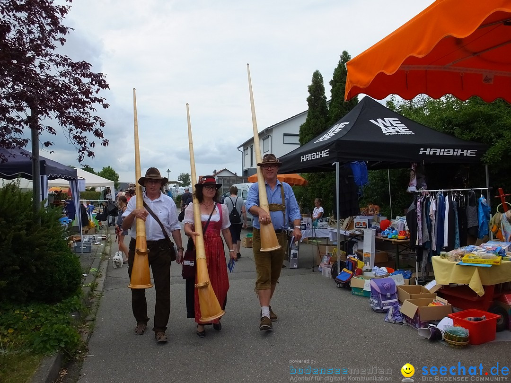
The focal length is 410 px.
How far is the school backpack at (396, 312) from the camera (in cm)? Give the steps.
Edges: (384, 320), (405, 320)
Actual span ≈ 25.6 cm
Span in pixels = 405 - 384 = 21 px
Depth = focal length × actual span / span in pixels = 410 × 25.6 / 21 = 499.8 cm
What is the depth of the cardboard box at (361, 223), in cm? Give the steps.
Edges: (353, 219), (372, 219)
Actual span ≈ 37.9 cm
Span in pixels = 372 - 353 = 19 px
Depth = focal length × actual span / span in pixels = 410 × 37.9 / 19 = 817.8 cm
